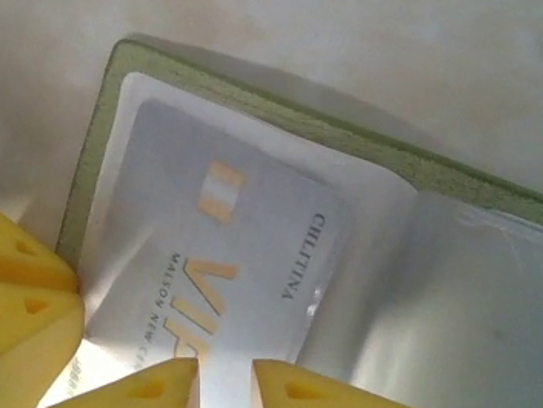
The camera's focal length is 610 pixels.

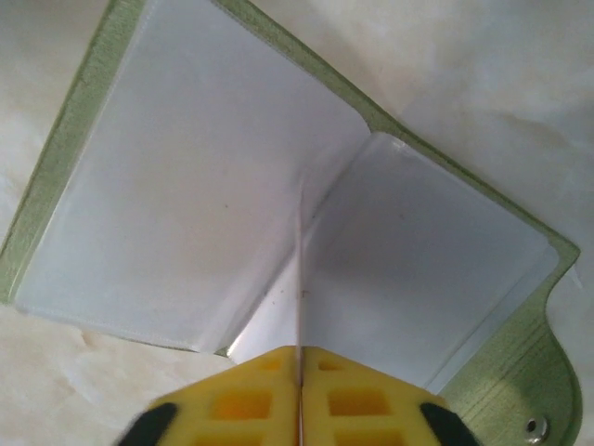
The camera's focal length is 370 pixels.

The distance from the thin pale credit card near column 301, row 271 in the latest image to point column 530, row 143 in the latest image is 9 centimetres.
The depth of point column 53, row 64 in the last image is 12 centimetres.
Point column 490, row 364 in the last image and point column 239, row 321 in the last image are 9 centimetres apart.
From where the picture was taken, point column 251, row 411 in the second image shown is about 7 centimetres away.
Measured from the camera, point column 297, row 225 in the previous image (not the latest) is 12 centimetres away.
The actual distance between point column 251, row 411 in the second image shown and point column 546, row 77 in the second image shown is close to 13 centimetres.
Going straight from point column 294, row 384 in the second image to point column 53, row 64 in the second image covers 13 centimetres.
